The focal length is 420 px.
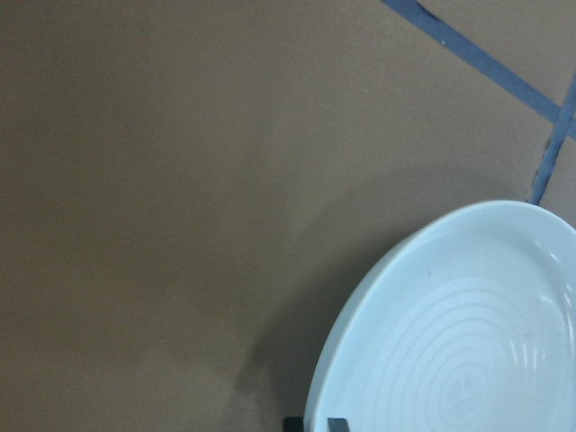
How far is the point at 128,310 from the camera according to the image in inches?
6.12

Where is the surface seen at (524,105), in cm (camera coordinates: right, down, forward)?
(11.6, -5.6, 20.6)

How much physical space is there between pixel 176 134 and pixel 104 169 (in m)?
0.028

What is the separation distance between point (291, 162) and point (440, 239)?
2.98 inches

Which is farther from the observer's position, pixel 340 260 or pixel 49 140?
pixel 340 260

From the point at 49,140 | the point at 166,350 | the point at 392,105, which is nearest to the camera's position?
the point at 49,140

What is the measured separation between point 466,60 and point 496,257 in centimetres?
9.4

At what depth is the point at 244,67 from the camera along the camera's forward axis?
0.525 feet

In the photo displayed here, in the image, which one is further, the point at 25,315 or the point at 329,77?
the point at 329,77

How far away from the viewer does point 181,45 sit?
0.152 m

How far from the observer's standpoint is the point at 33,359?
14.6 centimetres

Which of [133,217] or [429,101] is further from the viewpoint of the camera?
[429,101]

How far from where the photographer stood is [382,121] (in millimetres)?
181

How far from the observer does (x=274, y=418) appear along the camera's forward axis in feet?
0.585

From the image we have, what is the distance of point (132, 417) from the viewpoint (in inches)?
6.26

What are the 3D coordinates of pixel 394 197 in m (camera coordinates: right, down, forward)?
(0.047, -0.009, 0.186)

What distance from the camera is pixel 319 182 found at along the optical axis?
0.174 metres

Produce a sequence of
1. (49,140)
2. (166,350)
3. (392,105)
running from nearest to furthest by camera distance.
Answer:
(49,140) → (166,350) → (392,105)

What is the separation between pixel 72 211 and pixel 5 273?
0.030 meters

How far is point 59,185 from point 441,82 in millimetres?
162

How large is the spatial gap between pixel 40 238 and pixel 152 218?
37 millimetres

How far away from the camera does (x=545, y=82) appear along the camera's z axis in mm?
209

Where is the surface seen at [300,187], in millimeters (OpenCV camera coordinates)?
(5, -13, 172)
